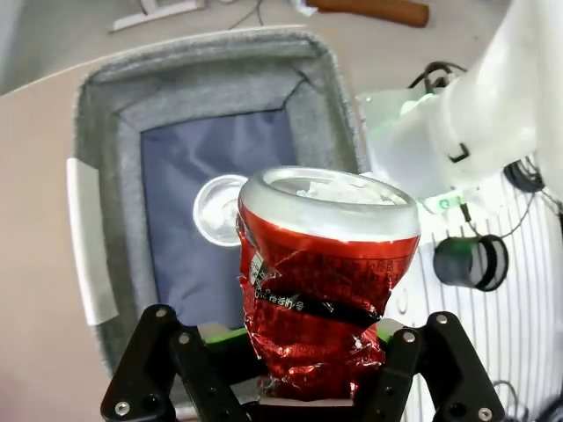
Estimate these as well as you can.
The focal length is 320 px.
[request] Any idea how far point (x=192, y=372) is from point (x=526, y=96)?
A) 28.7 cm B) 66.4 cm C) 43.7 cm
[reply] A) 28.7 cm
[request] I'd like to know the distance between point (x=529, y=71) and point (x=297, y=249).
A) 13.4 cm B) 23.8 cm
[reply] B) 23.8 cm
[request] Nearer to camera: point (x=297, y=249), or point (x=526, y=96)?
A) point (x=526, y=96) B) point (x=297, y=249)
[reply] B) point (x=297, y=249)
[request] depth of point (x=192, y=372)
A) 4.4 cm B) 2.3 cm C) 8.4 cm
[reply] C) 8.4 cm
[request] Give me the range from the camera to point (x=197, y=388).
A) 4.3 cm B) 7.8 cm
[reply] B) 7.8 cm
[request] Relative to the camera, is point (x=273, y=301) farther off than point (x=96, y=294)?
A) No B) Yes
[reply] A) No
